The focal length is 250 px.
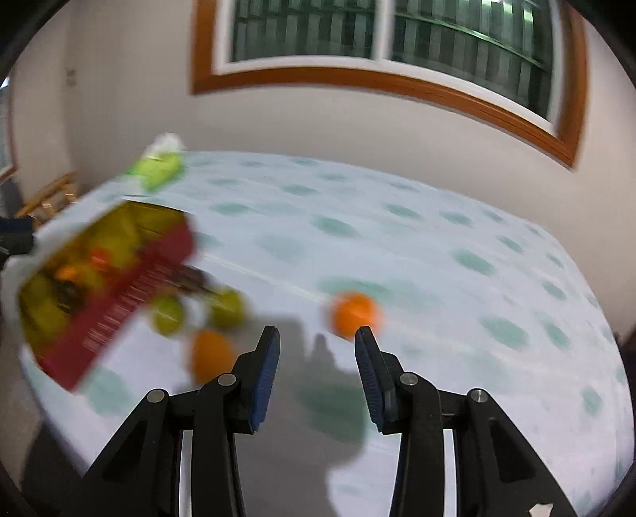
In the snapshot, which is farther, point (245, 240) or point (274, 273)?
point (245, 240)

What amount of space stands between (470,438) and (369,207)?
377mm

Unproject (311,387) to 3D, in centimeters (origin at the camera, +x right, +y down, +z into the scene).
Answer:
(-0.4, 8.6, 16.5)

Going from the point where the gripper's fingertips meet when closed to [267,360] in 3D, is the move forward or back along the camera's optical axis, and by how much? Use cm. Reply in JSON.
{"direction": "back", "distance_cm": 3.8}

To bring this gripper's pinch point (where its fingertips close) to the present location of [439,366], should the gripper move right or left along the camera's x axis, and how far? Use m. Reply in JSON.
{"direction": "right", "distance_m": 0.104}

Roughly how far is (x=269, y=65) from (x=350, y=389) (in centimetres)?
105.0

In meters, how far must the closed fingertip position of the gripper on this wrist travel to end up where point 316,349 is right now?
0.067

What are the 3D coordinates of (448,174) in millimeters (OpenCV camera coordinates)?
(428, -309, 664)

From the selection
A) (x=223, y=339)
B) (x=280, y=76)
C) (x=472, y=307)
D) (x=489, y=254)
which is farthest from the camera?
(x=280, y=76)

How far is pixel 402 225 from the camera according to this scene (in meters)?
0.355

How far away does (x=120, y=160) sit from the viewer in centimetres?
111.4

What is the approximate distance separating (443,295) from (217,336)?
0.229 metres

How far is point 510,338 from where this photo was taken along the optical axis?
0.199 m

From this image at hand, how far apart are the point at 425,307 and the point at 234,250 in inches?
8.79

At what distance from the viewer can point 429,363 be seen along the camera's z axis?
182 millimetres

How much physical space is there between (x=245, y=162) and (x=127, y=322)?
0.486m

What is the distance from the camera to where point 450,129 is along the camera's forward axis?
0.582 metres

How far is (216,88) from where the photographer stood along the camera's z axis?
2.324ft

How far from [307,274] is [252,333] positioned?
0.089m

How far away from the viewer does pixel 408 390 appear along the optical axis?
0.070 m

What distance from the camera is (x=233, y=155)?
59.7 cm

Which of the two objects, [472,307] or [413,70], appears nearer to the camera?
[472,307]

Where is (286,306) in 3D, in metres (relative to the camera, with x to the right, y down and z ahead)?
(-0.027, 0.033, 0.222)

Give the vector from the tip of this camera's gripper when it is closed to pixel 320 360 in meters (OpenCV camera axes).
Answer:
(0.002, 0.034, 0.054)

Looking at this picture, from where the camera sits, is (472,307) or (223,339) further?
(472,307)

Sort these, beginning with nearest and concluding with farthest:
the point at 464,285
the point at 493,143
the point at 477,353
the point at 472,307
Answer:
the point at 477,353 < the point at 472,307 < the point at 464,285 < the point at 493,143

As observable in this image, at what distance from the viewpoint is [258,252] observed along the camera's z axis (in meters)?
0.279
